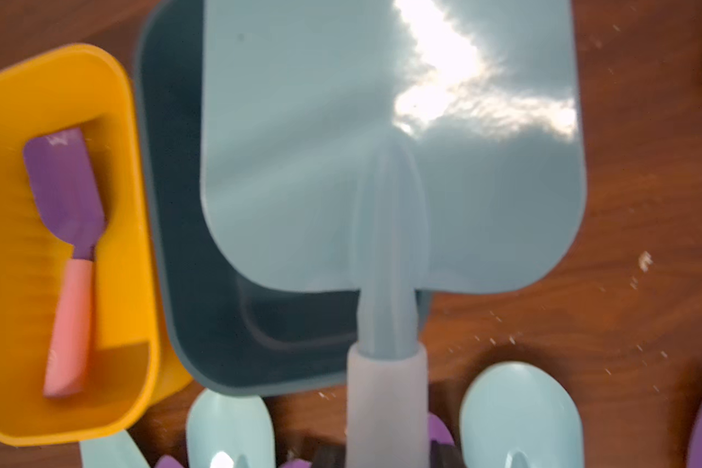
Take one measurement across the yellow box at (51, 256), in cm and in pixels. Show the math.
True size ≈ 25.2 cm
Edges: (12, 66), (89, 438)
Size in pixels = sqrt((89 - 12)^2 + (438 - 66)^2) = 380 px
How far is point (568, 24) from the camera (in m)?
0.08
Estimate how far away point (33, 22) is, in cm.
36.0
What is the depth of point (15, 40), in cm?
36.3
